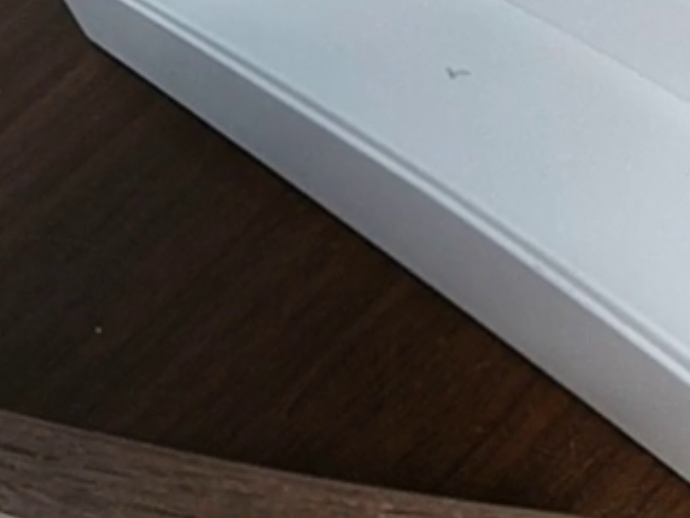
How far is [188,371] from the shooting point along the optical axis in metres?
0.170

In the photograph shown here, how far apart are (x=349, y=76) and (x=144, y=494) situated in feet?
0.401

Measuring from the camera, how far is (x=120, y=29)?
195 mm

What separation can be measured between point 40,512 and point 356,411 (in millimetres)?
71

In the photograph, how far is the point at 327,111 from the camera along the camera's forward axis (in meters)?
0.147

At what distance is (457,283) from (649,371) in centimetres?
4.8

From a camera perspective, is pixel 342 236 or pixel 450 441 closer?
pixel 450 441

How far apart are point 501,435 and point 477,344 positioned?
0.021 metres

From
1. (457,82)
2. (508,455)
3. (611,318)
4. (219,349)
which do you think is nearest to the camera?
(611,318)

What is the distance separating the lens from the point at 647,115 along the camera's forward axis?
180 millimetres

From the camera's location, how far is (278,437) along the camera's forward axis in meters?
0.160

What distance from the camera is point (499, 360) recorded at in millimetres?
160

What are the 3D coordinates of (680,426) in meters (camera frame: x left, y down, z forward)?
(-0.061, 0.030, 0.123)

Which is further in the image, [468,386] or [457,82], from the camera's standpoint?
[457,82]

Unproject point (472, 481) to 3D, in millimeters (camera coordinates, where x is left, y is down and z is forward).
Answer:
(-27, 46, 149)

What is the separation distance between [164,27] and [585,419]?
0.131 m

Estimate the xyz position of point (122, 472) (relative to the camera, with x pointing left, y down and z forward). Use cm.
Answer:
(4.3, 4.1, 13.5)

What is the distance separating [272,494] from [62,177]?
0.122 m

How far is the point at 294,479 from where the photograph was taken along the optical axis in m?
0.130

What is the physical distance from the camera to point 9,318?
18.6cm

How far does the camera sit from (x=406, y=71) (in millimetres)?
198

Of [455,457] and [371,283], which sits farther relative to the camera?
[371,283]

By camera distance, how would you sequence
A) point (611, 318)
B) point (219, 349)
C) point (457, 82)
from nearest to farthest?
point (611, 318) → point (219, 349) → point (457, 82)
